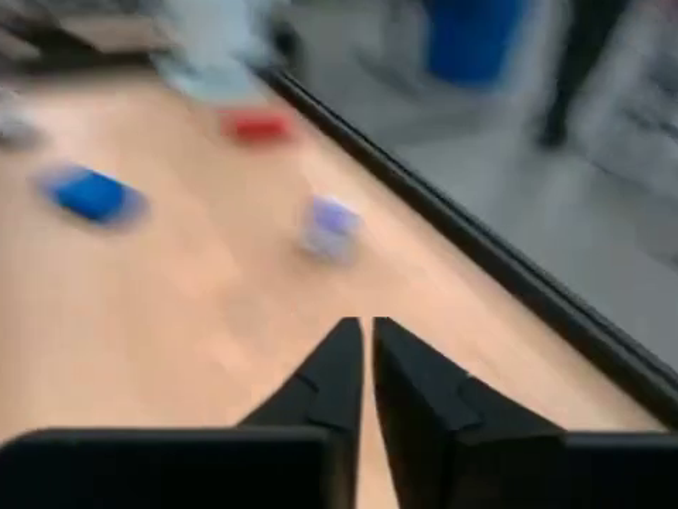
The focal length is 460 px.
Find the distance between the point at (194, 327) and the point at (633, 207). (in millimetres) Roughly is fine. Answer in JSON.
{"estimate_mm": 2408}

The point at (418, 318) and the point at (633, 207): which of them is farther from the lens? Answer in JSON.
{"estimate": "point at (633, 207)"}

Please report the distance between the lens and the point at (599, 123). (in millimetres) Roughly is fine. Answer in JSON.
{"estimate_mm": 2854}

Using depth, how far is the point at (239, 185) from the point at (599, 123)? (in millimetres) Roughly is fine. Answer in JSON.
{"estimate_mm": 3072}

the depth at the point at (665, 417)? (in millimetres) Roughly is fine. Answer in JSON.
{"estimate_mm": 262}

